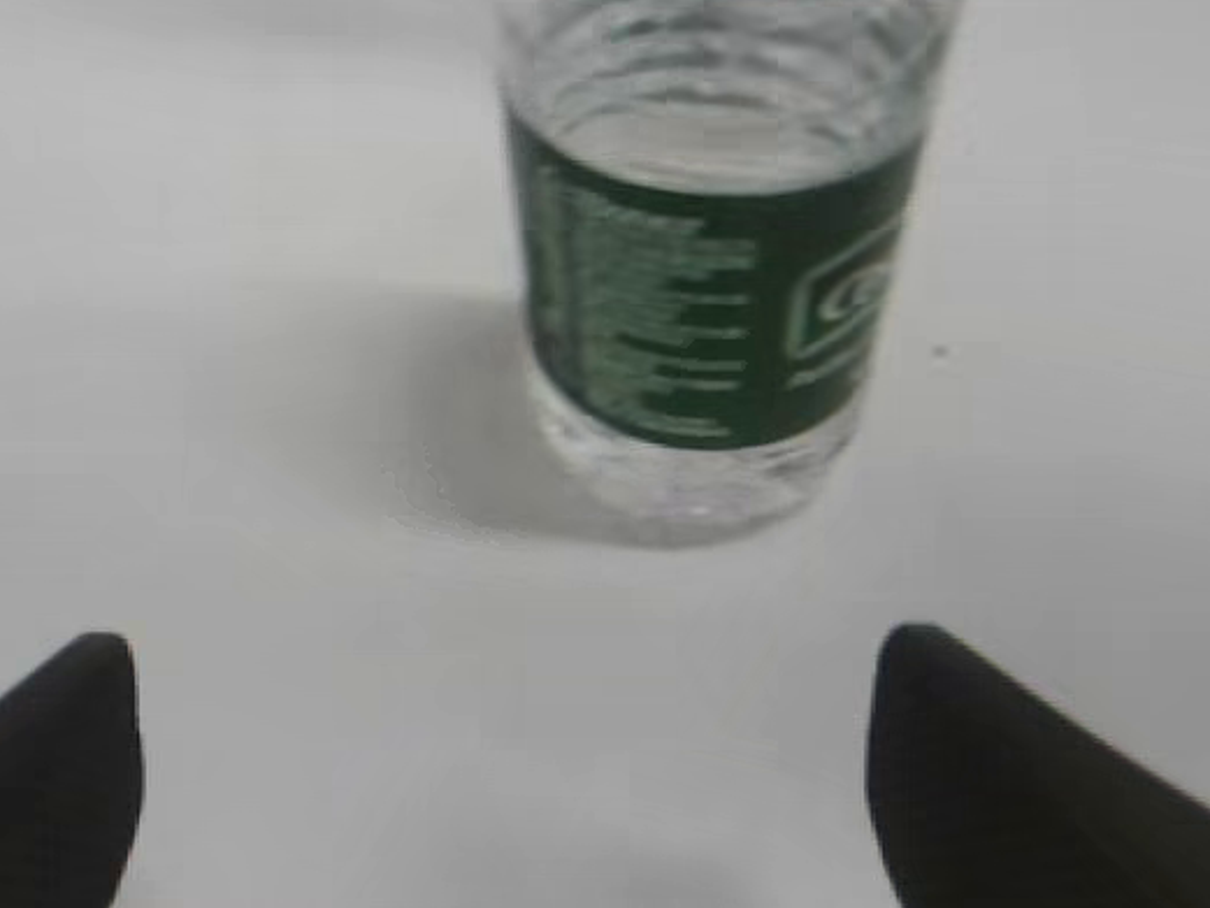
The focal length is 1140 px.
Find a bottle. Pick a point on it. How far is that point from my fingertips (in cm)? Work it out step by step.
Where the fingertips would meet: pixel (506, 715), depth ~ 12.0 cm
Bottle: pixel (725, 26), depth ~ 13.5 cm
Ahead = object depth - fingertip depth = 13.5 - 12.0 = 1.5 cm
Right of the fingertips ~ 2.6 cm
Down from the fingertips ~ -7.7 cm
Total distance = sqrt(ahead**2 + right**2 + down**2) = sqrt(1.5**2 + 2.6**2 + (-7.7)**2) = 8.3 cm
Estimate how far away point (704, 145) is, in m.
0.141
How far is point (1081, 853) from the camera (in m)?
0.082
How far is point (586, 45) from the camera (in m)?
0.140
